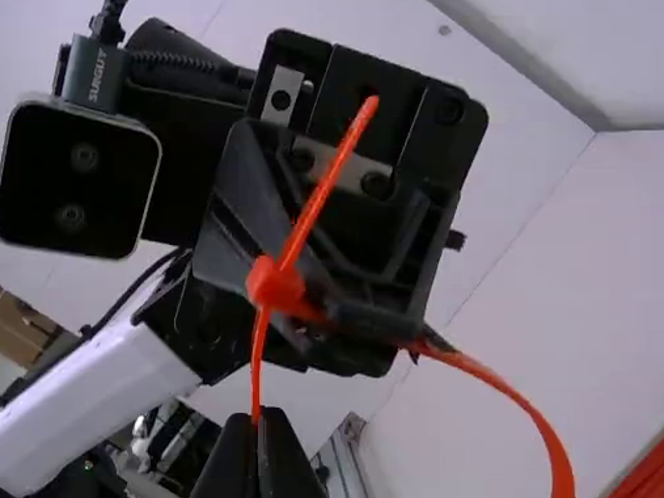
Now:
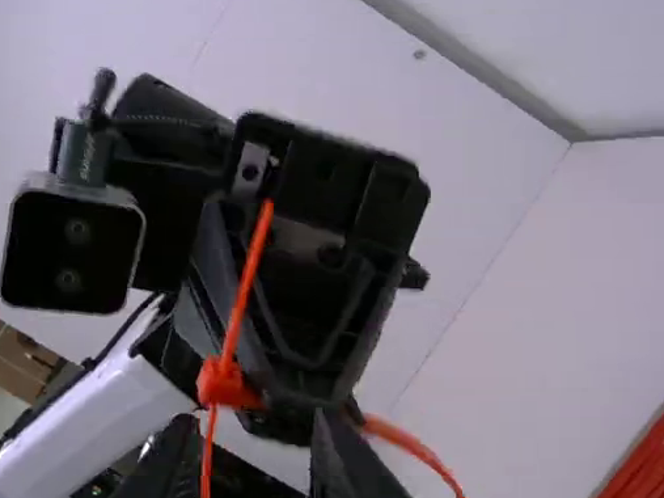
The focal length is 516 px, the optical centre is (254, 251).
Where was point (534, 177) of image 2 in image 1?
[555, 166]
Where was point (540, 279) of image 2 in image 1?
[554, 272]
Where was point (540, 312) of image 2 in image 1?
[553, 306]
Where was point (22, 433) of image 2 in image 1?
[14, 400]
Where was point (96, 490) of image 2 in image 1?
[88, 465]
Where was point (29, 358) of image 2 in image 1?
[27, 324]
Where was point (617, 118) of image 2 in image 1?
[649, 108]
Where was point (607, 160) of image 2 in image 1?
[634, 152]
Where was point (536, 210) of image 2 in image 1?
[554, 200]
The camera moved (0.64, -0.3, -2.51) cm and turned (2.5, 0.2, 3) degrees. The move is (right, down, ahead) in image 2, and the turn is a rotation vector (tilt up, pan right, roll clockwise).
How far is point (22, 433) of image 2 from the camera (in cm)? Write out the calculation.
Match in image 1: (14, 400)
Lens distortion: small
With the camera's turn undone = (14, 400) rotated by (-2.5, -0.2, -3) degrees = (17, 438)
Disparity in x = 17 - 22 = -5 px, too small to triangulate
Depth ≈ 36.2 cm
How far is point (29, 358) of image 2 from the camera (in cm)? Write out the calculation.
Match in image 1: (27, 324)
Lens distortion: small
With the camera's turn undone = (27, 324) rotated by (-2.5, -0.2, -3) degrees = (28, 359)
Disparity in x = 28 - 29 = -1 px, too small to triangulate
Depth ≈ 281.1 cm
